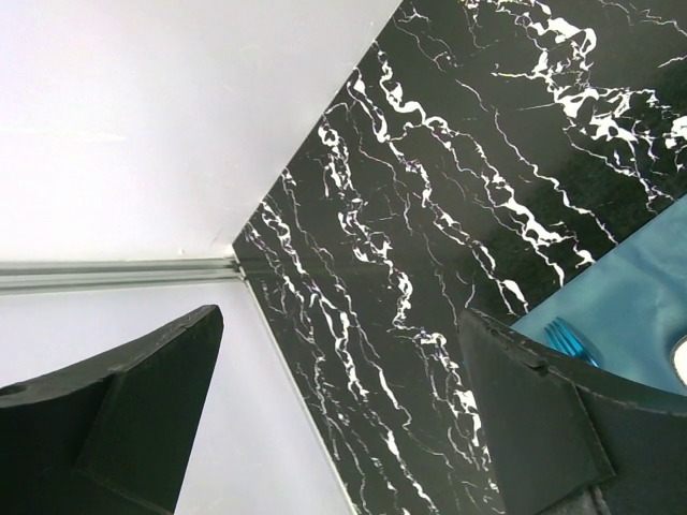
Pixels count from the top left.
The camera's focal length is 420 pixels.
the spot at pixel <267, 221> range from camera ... 66 cm
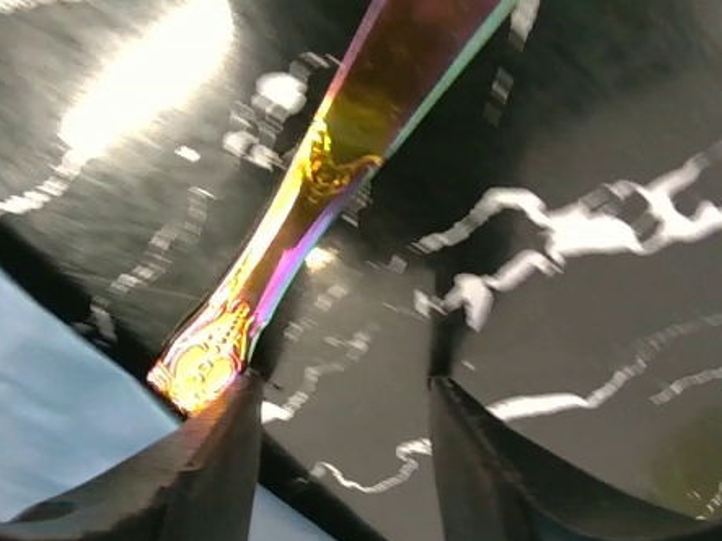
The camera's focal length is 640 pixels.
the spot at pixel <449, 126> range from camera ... 11 cm
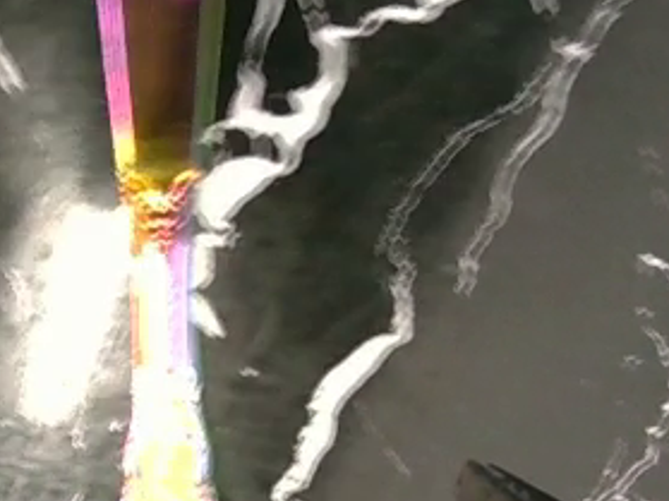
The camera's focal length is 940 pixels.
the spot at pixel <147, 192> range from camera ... 18 cm
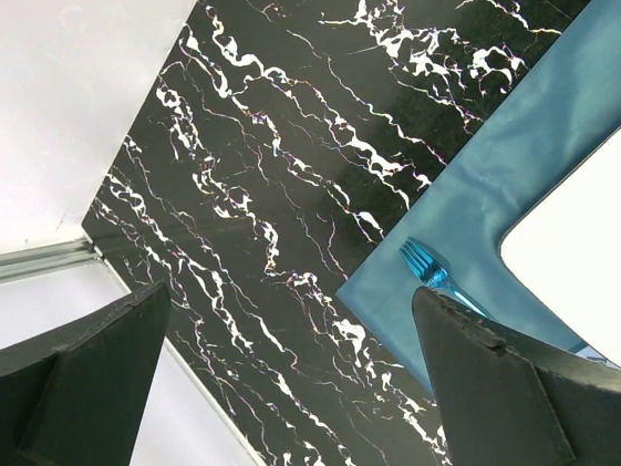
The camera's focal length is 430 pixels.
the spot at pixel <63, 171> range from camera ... 57 cm
